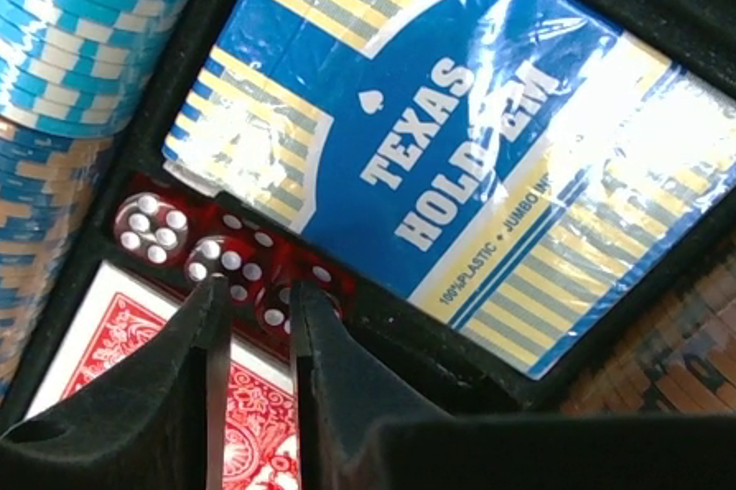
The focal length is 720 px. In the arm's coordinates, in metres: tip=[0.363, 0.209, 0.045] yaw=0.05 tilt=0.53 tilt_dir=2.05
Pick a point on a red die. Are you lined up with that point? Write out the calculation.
Red die: at (152, 222)
Spot straight below the gripper: (267, 285)
Gap right in the image: about -0.024 m
Gap up in the image: about 0.013 m
Image right, in the arm's axes = (cos(yaw), sin(yaw)) = (cos(0.05), sin(0.05)) = (0.999, 0.050)
Image up, in the arm's axes = (-sin(yaw), cos(yaw)) = (-0.050, 0.999)
Move = gap right * image right + gap up * image up = -0.024 * (0.999, 0.050) + 0.013 * (-0.050, 0.999) = (-0.025, 0.012) m
Target = tip + move = (0.363, 0.209) + (-0.025, 0.012) = (0.338, 0.221) m
Length of the move = sqrt((-0.025)^2 + 0.012^2) = 0.028 m
Lined up (within 0.02 m)? 0.028 >= 0.02, so no
